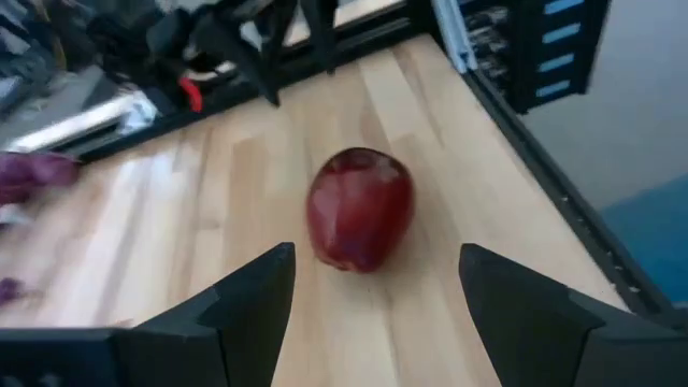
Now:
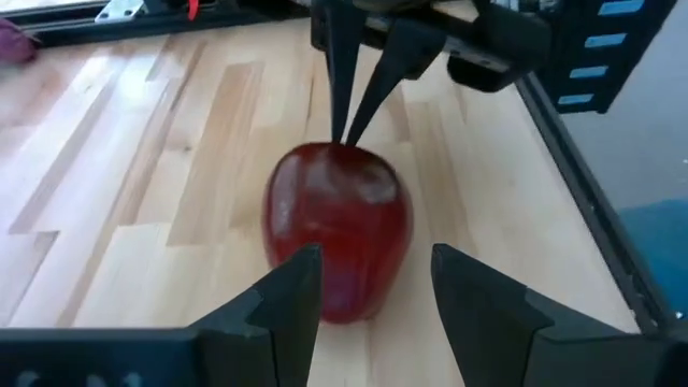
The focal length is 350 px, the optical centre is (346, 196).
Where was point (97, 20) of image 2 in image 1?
[124, 133]
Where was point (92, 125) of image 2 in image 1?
[137, 222]
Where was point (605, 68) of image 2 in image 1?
[572, 54]
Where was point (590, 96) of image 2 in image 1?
[567, 81]
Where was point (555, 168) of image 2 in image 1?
[527, 170]
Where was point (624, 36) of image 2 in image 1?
[578, 24]
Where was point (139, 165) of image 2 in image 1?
[181, 248]
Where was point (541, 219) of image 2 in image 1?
[523, 219]
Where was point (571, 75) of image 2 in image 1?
[542, 69]
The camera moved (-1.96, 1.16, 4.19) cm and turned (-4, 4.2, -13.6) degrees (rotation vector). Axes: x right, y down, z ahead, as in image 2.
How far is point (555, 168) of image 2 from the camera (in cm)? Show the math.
Match in image 1: (527, 170)
Lens distortion: small
With the camera's turn undone = (527, 170) rotated by (4, -4.2, 13.6) degrees = (500, 186)
Shift in x = 500 − 555 = -55 px
Pixels from centre = 500 − 346 = 154 px
Depth = (focal length × move right − pixels from centre × move ahead) / shift = (350 × (-1.96) − 154 × 4.19) / (-55) = (-686 − 645.26) / (-55) = -1331.26 / (-55) = 24.2 cm
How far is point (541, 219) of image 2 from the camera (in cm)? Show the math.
Match in image 1: (523, 219)
Lens distortion: small
With the camera's turn undone = (523, 219) rotated by (4, -4.2, 13.6) degrees = (484, 231)
Shift in x = 484 − 541 = -57 px
Pixels from centre = 484 − 346 = 138 px
Depth = (focal length × move right − pixels from centre × move ahead) / shift = (350 × (-1.96) − 138 × 4.19) / (-57) = (-686 − 578.22) / (-57) = -1264.22 / (-57) = 22.2 cm
